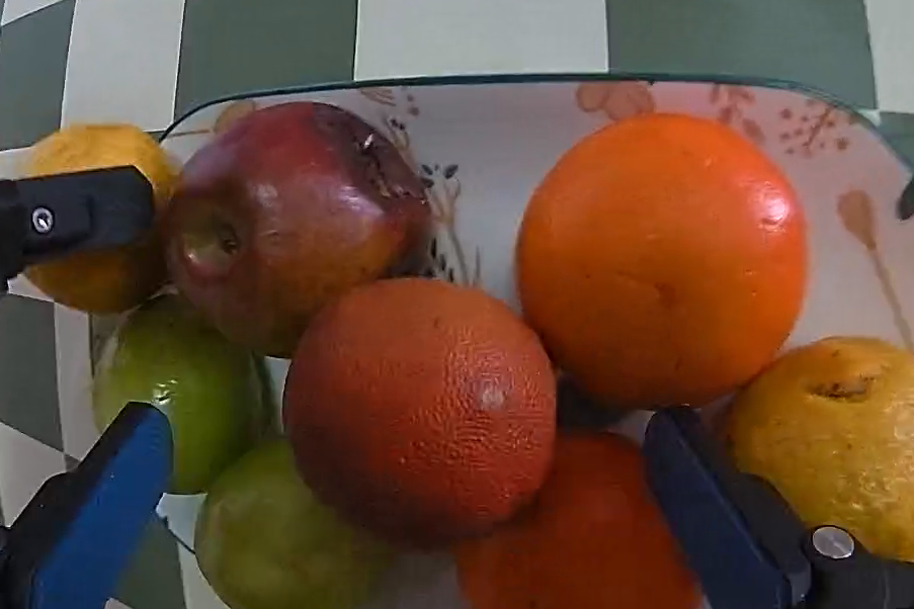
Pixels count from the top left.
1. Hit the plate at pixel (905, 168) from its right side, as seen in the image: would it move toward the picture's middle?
Yes.
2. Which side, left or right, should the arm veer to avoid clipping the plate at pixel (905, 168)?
Left.
